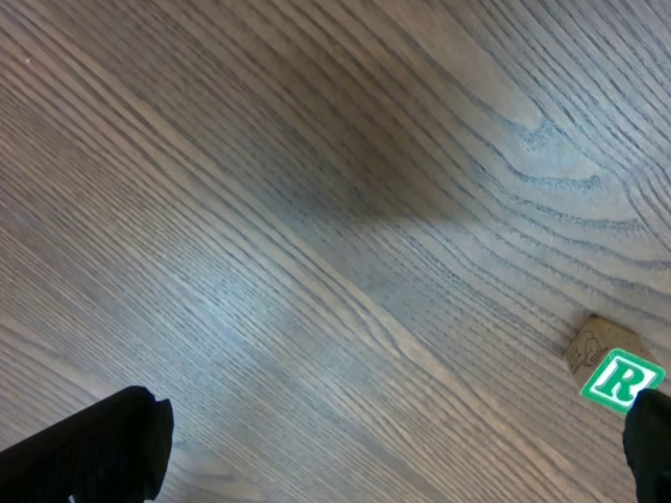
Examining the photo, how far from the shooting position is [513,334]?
0.238m

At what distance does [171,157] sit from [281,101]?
6.4 centimetres

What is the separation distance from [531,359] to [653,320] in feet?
0.214

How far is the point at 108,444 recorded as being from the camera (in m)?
0.082

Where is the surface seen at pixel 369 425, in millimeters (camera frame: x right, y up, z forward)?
(21, -106, 277)

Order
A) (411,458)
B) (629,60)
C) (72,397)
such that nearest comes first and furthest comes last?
(629,60)
(411,458)
(72,397)

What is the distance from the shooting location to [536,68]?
0.191 m

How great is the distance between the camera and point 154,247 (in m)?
0.257

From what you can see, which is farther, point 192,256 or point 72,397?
point 72,397

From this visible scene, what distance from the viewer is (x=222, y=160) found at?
232 millimetres

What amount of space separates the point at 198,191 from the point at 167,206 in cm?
2.0

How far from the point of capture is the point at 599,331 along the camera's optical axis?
217 mm

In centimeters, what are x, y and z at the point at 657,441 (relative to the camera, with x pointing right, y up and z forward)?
(5.8, -3.4, 7.6)

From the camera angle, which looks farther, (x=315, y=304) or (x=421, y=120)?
(x=315, y=304)

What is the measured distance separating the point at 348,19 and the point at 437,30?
0.128 feet

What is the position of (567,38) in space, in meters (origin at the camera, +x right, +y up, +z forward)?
(0.098, 0.091, 0.185)

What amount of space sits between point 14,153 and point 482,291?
25.1 cm

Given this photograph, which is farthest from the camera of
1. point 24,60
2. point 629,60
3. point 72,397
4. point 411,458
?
point 72,397

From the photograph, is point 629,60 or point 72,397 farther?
point 72,397

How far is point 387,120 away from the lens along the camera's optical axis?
0.692 ft

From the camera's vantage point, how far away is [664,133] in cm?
19.0

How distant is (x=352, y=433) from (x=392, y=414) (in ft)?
0.095

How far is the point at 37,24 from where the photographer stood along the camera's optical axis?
0.738 ft
